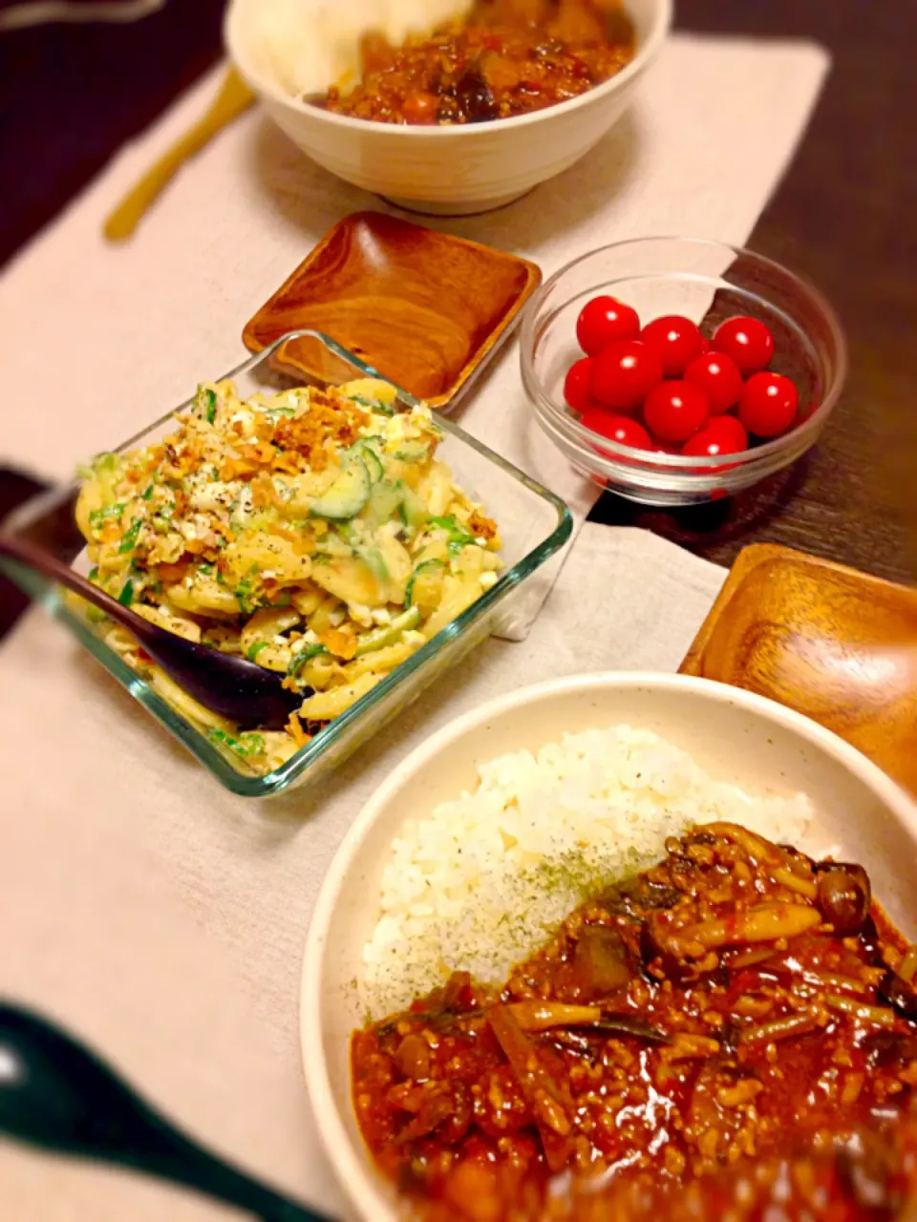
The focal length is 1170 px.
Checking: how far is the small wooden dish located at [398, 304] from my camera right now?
48.6 cm
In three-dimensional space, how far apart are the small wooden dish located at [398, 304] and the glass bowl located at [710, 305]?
13.2 cm
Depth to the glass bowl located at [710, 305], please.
49.8 cm
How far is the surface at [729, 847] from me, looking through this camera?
34.8 cm
